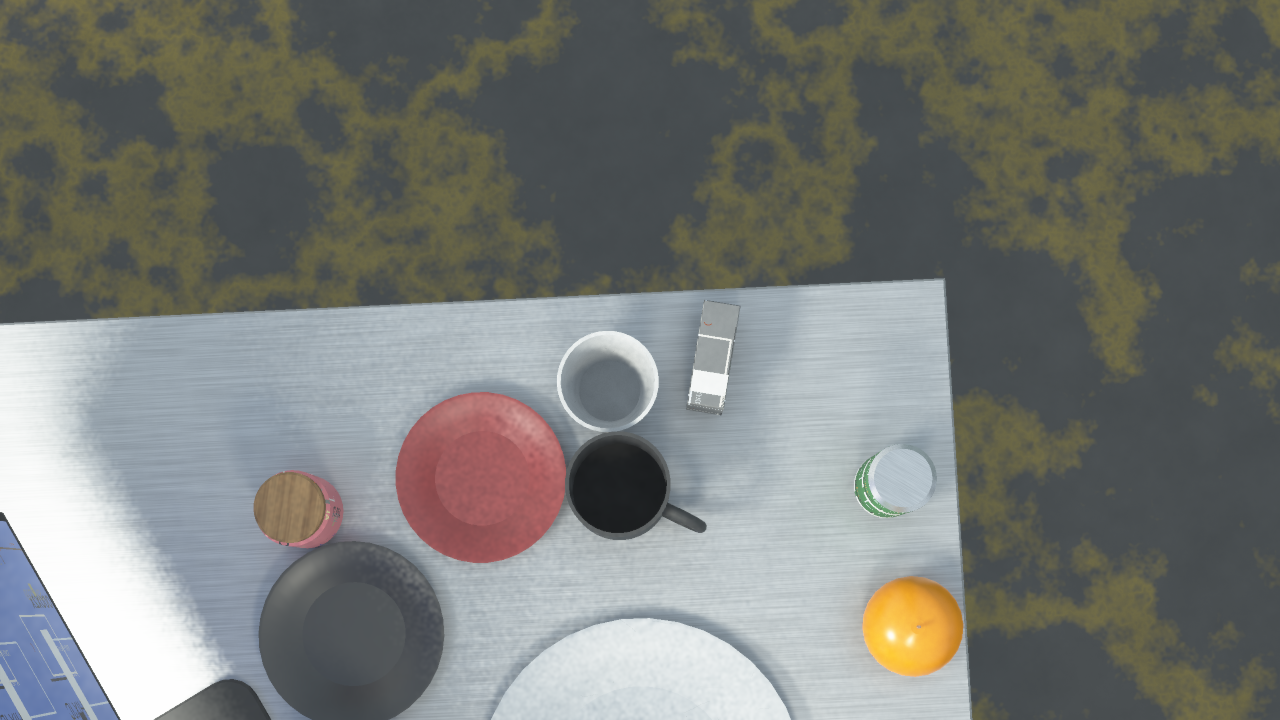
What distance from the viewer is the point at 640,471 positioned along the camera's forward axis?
190.0cm

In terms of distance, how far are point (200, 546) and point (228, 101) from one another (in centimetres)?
80.1

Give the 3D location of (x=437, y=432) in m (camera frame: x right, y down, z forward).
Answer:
(-0.167, 0.060, 1.896)

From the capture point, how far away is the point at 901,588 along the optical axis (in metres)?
1.83

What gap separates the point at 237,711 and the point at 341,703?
8.5cm

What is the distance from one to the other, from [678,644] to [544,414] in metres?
0.22

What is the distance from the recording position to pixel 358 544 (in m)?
1.88

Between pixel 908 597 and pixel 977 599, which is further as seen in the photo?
pixel 977 599

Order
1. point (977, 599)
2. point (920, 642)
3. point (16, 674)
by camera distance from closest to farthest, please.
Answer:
point (16, 674) → point (920, 642) → point (977, 599)

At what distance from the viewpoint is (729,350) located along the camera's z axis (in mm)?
1843

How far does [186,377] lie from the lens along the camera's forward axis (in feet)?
6.28

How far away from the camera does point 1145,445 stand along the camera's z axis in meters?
2.52

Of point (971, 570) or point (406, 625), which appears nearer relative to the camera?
point (406, 625)

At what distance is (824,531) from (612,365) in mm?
223

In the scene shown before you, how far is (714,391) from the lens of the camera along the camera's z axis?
6.037ft

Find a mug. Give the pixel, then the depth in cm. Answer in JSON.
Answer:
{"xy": [622, 487], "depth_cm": 189.9}

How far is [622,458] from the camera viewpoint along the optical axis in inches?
74.84

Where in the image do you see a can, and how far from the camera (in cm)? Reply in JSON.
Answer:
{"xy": [895, 481], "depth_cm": 176.8}

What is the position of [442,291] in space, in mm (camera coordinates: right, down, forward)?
(-218, -76, 2537)
